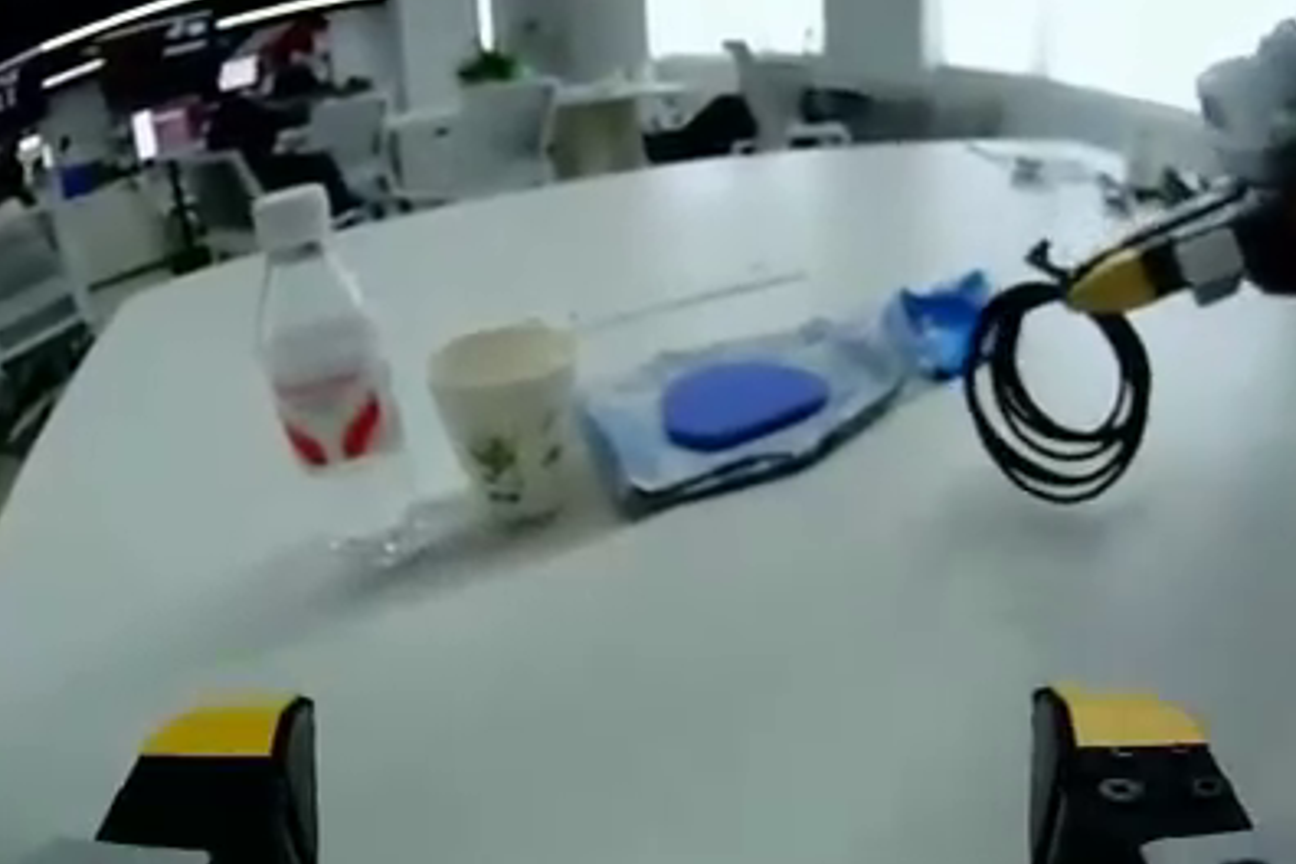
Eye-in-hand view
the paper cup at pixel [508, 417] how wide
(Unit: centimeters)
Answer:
6.0cm
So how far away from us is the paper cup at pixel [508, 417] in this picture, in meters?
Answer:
0.304m
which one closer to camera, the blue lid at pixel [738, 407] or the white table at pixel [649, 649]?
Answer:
The white table
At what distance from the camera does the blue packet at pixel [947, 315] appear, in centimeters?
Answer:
49.8cm
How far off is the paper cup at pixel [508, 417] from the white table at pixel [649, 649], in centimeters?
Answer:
11.8cm
